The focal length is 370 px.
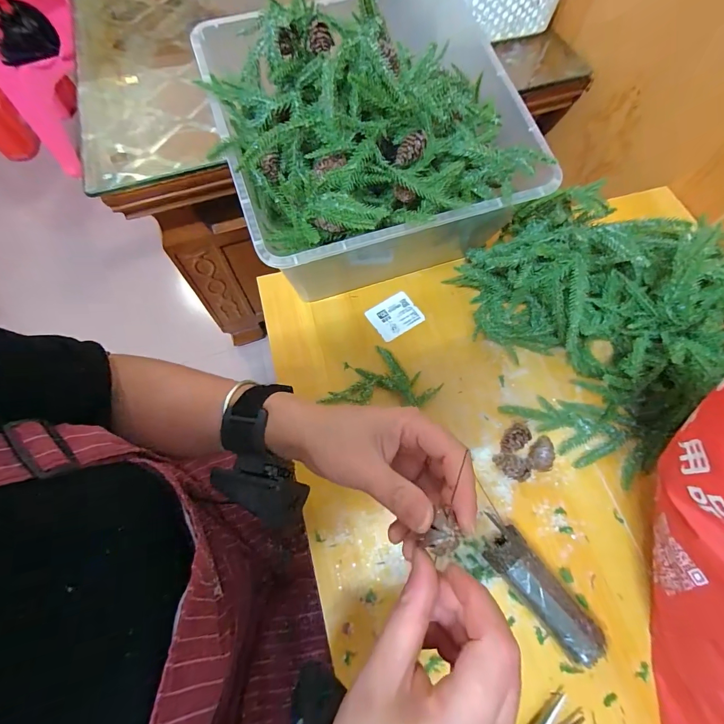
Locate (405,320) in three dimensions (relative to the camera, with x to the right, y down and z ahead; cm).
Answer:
(5.2, -5.0, 45.1)

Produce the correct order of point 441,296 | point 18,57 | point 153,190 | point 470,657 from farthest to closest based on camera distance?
point 18,57
point 153,190
point 441,296
point 470,657

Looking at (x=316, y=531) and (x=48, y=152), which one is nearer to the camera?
(x=316, y=531)

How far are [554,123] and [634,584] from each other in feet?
2.475

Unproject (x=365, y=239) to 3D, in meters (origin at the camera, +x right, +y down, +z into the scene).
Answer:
(0.003, -0.108, 0.329)

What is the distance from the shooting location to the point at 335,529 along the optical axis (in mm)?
356

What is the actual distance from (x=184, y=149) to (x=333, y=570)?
0.567m

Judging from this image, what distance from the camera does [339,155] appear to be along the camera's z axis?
0.333 metres

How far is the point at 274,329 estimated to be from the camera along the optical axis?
1.501ft

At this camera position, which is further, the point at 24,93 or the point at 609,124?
the point at 24,93

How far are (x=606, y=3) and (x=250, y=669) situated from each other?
3.342ft

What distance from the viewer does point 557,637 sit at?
12.20 inches

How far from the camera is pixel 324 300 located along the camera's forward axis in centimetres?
46.3

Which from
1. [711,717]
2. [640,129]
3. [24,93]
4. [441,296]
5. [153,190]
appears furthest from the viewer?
[24,93]

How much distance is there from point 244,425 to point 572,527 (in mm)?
322

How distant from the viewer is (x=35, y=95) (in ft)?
3.933

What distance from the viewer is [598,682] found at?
0.311 m

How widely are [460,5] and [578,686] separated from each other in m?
0.726

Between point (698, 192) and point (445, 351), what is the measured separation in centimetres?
41.8

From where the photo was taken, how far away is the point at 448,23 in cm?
47.9

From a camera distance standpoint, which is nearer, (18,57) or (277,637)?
(277,637)

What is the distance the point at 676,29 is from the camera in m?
0.512

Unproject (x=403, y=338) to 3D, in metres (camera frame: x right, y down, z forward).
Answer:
(0.049, -0.027, 0.440)
